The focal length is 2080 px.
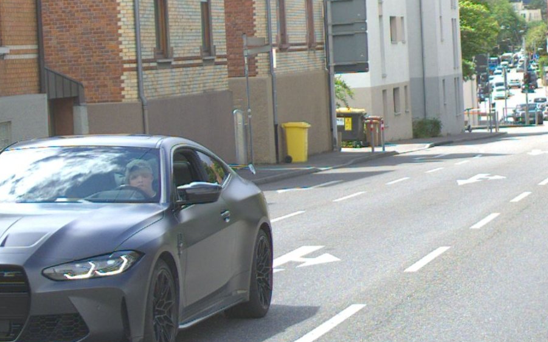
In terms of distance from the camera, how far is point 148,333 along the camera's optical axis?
12322mm

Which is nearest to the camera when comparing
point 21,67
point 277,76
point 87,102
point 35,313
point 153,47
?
point 35,313

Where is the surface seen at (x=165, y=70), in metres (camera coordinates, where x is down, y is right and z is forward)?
(-2.05, -2.23, 42.70)

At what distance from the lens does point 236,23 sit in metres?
49.6

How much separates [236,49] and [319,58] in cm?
1074

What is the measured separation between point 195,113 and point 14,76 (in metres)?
11.8

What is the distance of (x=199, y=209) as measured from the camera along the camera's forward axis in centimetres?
1369

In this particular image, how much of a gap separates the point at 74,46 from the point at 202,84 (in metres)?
4.39

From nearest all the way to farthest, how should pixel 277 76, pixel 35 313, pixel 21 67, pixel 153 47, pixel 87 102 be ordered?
pixel 35 313 < pixel 21 67 < pixel 87 102 < pixel 153 47 < pixel 277 76

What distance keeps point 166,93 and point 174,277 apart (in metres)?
30.2

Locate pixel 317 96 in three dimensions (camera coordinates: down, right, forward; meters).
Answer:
(-2.08, 1.22, 58.94)

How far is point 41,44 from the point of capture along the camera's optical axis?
3488cm

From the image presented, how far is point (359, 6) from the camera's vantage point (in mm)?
63327

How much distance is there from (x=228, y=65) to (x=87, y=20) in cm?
676

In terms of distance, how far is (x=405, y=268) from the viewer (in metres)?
19.9

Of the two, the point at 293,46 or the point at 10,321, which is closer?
the point at 10,321

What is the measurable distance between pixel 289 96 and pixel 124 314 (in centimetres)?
4304

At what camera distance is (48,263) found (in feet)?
40.3

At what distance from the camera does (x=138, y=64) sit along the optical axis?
1657 inches

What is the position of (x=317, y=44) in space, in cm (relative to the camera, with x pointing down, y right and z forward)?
(-359, 125, 5960)

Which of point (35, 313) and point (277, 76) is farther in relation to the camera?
point (277, 76)

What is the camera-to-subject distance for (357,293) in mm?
17611
